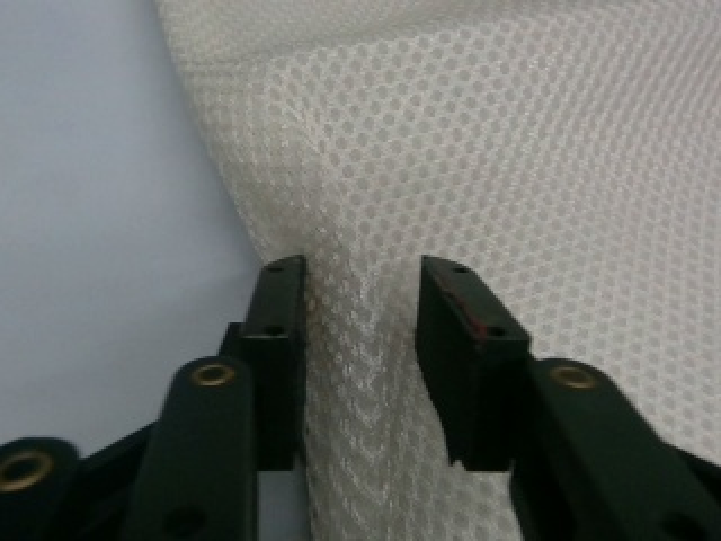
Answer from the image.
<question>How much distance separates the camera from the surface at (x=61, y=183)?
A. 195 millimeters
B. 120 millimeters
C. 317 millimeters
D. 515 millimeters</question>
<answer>B. 120 millimeters</answer>
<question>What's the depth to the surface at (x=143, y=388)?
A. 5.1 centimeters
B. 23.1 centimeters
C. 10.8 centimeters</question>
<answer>C. 10.8 centimeters</answer>
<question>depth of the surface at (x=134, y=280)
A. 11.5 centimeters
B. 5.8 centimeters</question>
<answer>A. 11.5 centimeters</answer>
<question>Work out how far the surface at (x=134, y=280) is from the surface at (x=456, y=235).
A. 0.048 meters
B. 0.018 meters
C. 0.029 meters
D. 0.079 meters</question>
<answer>D. 0.079 meters</answer>
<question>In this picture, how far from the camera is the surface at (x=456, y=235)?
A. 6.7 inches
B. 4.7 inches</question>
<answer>B. 4.7 inches</answer>
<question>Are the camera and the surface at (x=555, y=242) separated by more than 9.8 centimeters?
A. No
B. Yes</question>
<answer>B. Yes</answer>
